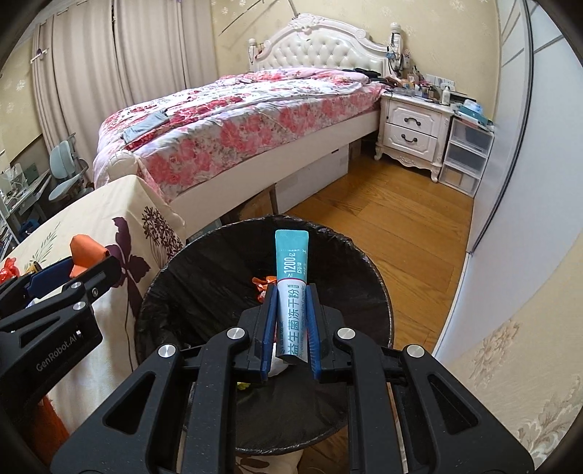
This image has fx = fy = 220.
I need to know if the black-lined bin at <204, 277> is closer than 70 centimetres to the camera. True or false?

True

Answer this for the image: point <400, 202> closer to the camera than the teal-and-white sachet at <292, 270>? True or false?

False

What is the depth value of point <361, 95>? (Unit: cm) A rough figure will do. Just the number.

113

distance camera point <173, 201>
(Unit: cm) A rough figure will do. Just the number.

65

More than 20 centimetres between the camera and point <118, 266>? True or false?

False

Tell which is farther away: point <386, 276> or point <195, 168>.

point <386, 276>

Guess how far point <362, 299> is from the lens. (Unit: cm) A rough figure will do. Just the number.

23

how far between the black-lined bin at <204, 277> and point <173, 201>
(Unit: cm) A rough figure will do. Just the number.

49

